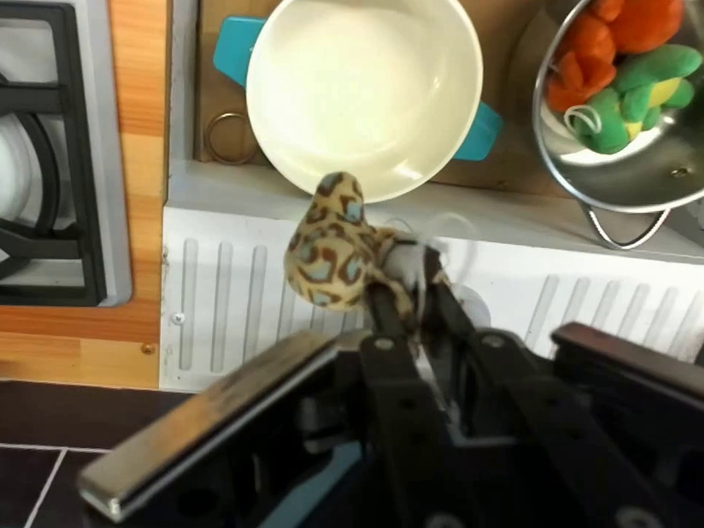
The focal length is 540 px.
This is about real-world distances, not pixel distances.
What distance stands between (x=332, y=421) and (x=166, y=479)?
0.043 metres

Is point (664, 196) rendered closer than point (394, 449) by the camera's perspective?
No

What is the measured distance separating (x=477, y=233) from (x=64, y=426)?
9.74 inches

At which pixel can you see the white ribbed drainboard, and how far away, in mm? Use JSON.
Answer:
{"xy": [224, 294], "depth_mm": 291}

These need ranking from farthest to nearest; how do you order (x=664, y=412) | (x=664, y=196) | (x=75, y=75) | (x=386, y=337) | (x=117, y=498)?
(x=664, y=196), (x=75, y=75), (x=386, y=337), (x=664, y=412), (x=117, y=498)

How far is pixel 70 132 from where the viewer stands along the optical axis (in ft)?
0.739

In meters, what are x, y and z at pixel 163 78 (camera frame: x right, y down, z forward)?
(-0.086, -0.084, 0.241)

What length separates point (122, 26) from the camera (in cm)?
22.9

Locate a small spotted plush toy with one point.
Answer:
(327, 253)

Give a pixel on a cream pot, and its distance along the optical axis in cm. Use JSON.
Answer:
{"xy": [364, 95], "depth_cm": 33.1}

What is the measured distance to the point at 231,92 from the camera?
1.085ft

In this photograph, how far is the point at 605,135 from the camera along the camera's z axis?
0.304 m

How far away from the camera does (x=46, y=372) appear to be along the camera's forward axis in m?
0.301

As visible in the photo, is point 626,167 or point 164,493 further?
point 626,167

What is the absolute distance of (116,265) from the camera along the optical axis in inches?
10.29

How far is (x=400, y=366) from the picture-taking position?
11.4 cm

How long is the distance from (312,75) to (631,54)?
0.174 meters

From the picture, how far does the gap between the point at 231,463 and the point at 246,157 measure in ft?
0.907

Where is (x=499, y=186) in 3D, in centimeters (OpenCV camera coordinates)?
(9.8, -5.2, 36.6)

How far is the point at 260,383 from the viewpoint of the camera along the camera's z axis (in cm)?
10.9
